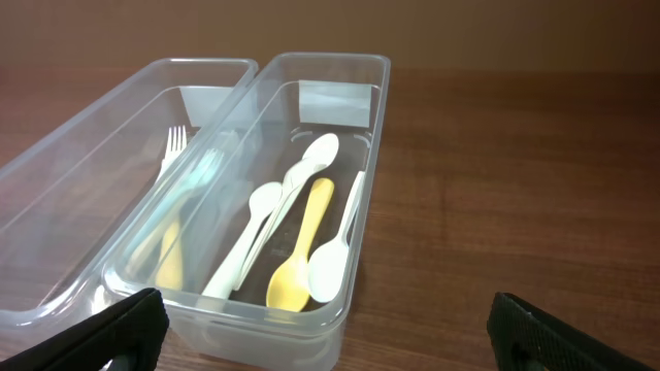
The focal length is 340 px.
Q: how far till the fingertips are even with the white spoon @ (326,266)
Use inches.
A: The forward offset of the white spoon @ (326,266) from the gripper's fingertips along the approach axis is 5.8 inches.
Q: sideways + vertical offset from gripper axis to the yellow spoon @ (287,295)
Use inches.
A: To line the gripper up with the yellow spoon @ (287,295) in its own frame, it should move 1.2 inches to the left and 4.4 inches down.
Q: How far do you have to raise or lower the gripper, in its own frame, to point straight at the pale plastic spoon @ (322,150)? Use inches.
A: For the arm to point straight at the pale plastic spoon @ (322,150), its up/down shift in the gripper frame is 2.1 inches down.
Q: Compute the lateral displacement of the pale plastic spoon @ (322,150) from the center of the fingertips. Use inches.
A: Relative to the jaws, the side-to-side position of the pale plastic spoon @ (322,150) is 0.3 inches to the left.
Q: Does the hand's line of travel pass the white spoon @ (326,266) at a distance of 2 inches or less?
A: No.
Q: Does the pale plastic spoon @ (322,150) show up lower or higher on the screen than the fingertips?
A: The pale plastic spoon @ (322,150) is higher in the photo.
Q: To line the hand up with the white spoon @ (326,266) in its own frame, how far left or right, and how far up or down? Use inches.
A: To line the gripper up with the white spoon @ (326,266) in its own frame, it should move 0.1 inches to the left and 4.0 inches down.
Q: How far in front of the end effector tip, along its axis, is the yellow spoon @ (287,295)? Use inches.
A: The axial distance from the jaws to the yellow spoon @ (287,295) is 4.9 inches.
